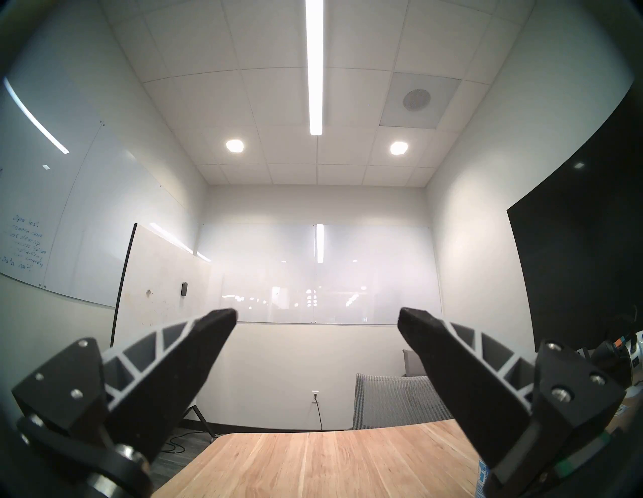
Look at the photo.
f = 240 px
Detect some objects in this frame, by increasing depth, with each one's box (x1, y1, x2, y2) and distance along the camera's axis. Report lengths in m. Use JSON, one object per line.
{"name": "gray mesh office chair", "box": [353, 374, 453, 429], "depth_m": 1.120}
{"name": "linear ceiling light", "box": [306, 0, 324, 135], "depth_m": 1.241}
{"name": "rolling whiteboard", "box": [114, 225, 221, 345], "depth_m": 1.933}
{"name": "round ceiling speaker", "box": [403, 89, 431, 111], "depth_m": 2.046}
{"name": "round recessed ceiling light", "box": [390, 141, 408, 155], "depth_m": 2.657}
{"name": "round recessed ceiling light", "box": [226, 139, 244, 153], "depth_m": 2.664}
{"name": "rolling whiteboard", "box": [198, 225, 441, 325], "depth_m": 2.948}
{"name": "wall-mounted whiteboard", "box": [314, 225, 442, 324], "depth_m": 2.952}
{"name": "wall-mounted whiteboard", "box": [198, 224, 315, 323], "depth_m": 2.962}

